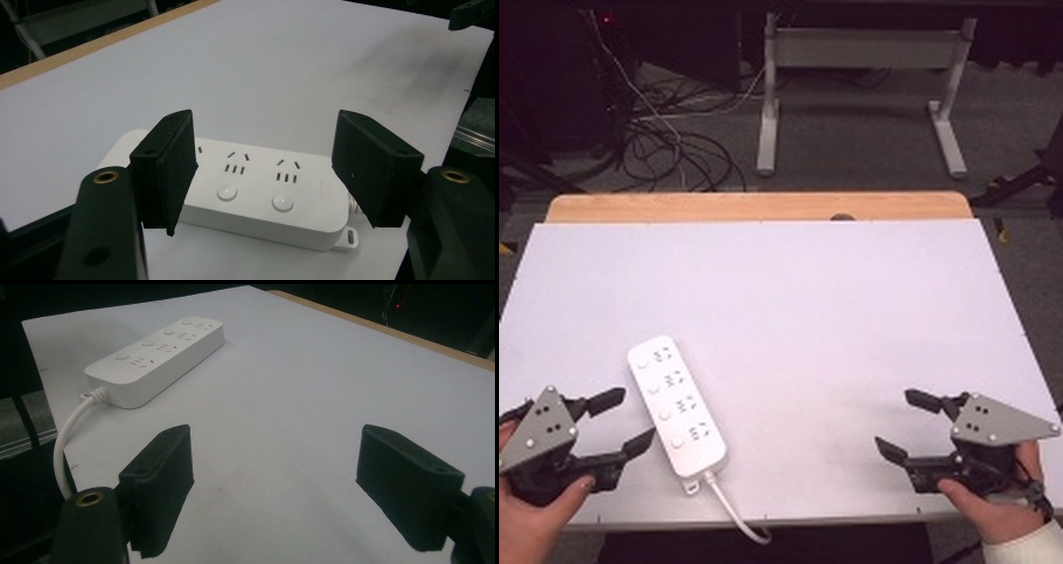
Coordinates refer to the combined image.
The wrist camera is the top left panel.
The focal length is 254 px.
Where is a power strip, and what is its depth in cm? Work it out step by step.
Location: (257, 195)
Edge pixels: (266, 239), (284, 151)
Size in pixels = √((284 − 266)² + (239 − 151)²) = 90 px
True size ≈ 7.2 cm
Distance from the camera = focal length × true size / size in pixels = 254 × 7.2 / 90 = 20.3 cm
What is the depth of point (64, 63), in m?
0.413
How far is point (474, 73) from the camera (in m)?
0.343
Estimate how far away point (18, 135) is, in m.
0.291
